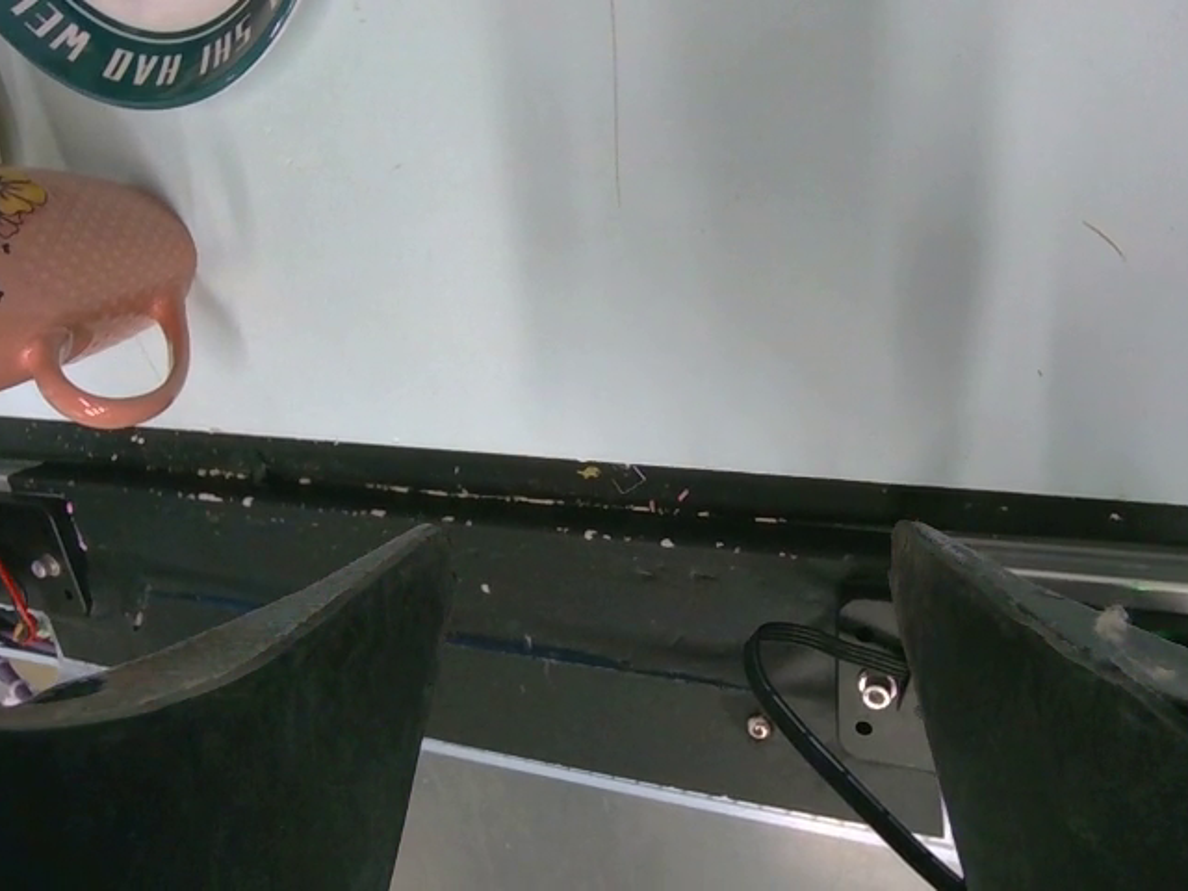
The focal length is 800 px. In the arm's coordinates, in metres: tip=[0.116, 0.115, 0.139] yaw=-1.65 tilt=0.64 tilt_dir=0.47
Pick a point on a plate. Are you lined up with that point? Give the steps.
Plate: pixel (143, 54)
Going straight down, the gripper lands at: (815, 372)
Error right in the image ≈ -0.251 m
Error up in the image ≈ 0.104 m
Image right, in the arm's axes = (cos(yaw), sin(yaw)) = (cos(-1.65), sin(-1.65)) = (-0.079, -0.997)
Image up, in the arm's axes = (-sin(yaw), cos(yaw)) = (0.997, -0.079)
Move = error right × image right + error up × image up = -0.251 × (-0.079, -0.997) + 0.104 × (0.997, -0.079) = (0.124, 0.242) m
New position = tip + move = (0.116, 0.115) + (0.124, 0.242) = (0.240, 0.357) m
Distance to move = √(0.124² + 0.242²) = 0.272 m
Lined up (within 0.02 m)? 0.272 ≥ 0.02, so no
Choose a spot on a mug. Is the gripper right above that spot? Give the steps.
Mug: pixel (34, 258)
Going straight down, the gripper lands at: (815, 372)
Error right in the image ≈ -0.250 m
Error up in the image ≈ 0.036 m
Image right, in the arm's axes = (cos(yaw), sin(yaw)) = (cos(-1.65), sin(-1.65)) = (-0.079, -0.997)
Image up, in the arm's axes = (-sin(yaw), cos(yaw)) = (0.997, -0.079)
Move = error right × image right + error up × image up = -0.250 × (-0.079, -0.997) + 0.036 × (0.997, -0.079) = (0.056, 0.246) m
New position = tip + move = (0.116, 0.115) + (0.056, 0.246) = (0.172, 0.361) m
Distance to move = √(0.056² + 0.246²) = 0.252 m
Lined up (within 0.02 m)? 0.252 ≥ 0.02, so no
